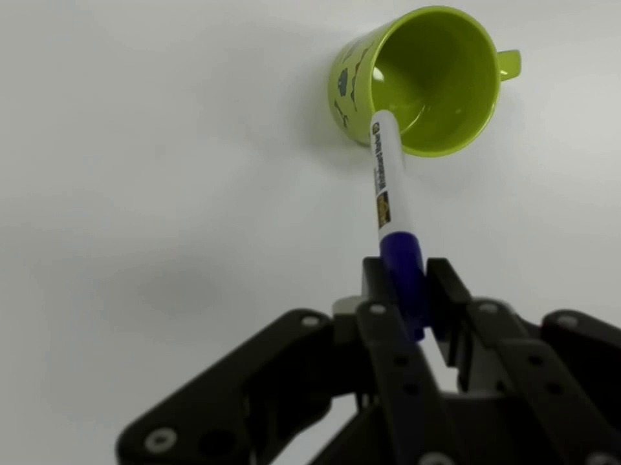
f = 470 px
- distance between the marker at [392, 181] and the spot at [261, 48]: 18.3 cm
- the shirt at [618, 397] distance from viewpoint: not in the image
- the spot at [476, 106] camera depth: 29.7 cm
